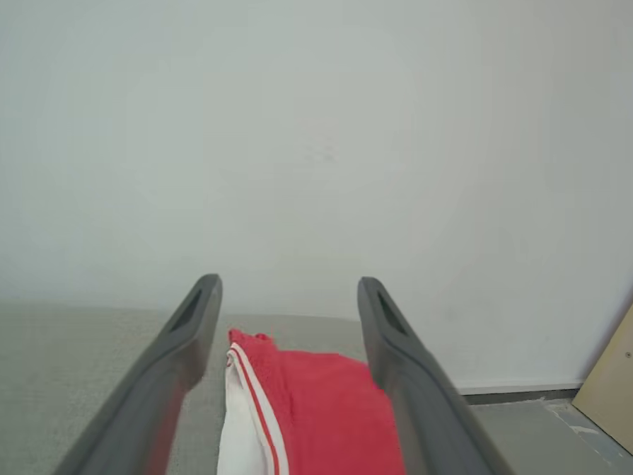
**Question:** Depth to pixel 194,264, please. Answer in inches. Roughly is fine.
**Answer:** About 22 inches

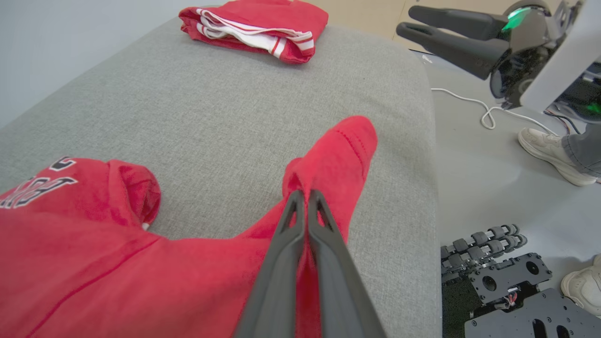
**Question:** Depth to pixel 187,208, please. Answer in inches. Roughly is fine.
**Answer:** About 7 inches

